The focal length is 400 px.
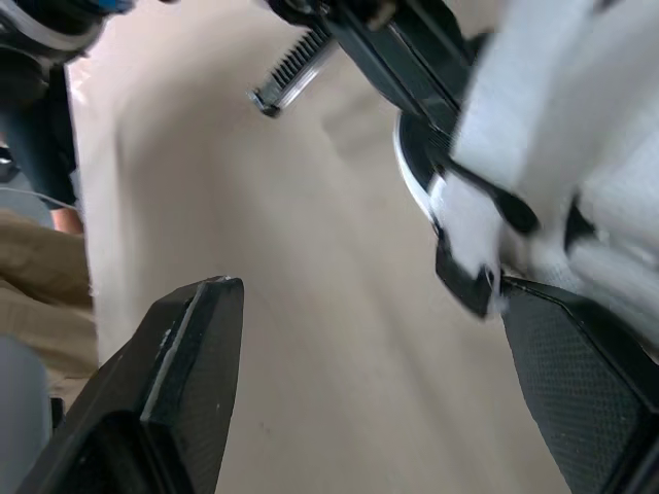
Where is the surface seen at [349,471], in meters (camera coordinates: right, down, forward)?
(0.006, 0.073, 0.130)

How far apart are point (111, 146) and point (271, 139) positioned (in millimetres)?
158

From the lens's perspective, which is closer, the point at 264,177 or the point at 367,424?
the point at 367,424

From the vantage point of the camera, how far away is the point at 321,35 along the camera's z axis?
0.487 feet

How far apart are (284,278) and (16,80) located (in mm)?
210

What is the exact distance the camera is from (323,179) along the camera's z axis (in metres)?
0.188

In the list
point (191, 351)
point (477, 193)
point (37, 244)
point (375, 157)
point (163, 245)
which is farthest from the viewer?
point (37, 244)

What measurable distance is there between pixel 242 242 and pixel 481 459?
5.35 inches

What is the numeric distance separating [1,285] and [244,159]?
75.4cm

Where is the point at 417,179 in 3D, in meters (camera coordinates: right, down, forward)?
(0.030, -0.024, 0.140)

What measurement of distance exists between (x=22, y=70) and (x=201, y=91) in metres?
0.102

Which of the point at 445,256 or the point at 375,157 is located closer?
the point at 445,256

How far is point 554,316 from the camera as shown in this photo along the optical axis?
7.5cm

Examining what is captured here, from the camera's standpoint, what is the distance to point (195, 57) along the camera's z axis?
0.970 feet

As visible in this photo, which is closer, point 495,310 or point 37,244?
point 495,310

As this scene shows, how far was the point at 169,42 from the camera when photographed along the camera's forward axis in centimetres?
32.2

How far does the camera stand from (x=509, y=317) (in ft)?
0.310

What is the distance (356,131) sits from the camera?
0.190m

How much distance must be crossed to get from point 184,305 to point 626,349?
0.245 feet

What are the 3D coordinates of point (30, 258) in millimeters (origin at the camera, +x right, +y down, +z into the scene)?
(-589, 23, 778)

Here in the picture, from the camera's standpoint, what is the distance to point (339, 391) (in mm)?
143

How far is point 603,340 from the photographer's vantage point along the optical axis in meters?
0.065

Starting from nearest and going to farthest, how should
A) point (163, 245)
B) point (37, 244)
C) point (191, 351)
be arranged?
point (191, 351), point (163, 245), point (37, 244)
